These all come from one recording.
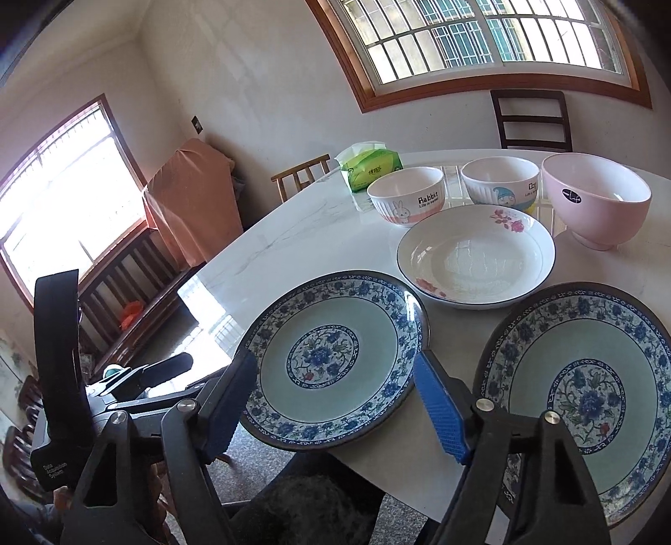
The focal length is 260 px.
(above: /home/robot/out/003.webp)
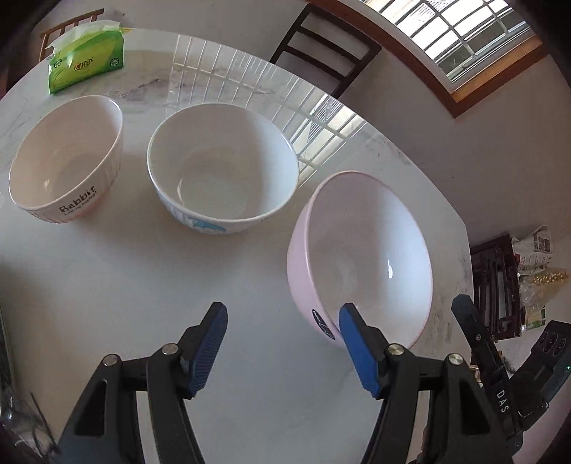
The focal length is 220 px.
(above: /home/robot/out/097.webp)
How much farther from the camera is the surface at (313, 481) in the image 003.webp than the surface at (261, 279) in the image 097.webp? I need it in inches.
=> 2.1 inches
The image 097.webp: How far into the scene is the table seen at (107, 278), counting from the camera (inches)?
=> 5.2 inches
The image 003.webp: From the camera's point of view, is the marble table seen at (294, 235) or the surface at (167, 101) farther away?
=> the surface at (167, 101)
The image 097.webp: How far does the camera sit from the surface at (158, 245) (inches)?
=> 6.3 inches
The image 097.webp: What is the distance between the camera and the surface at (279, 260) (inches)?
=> 8.0 inches
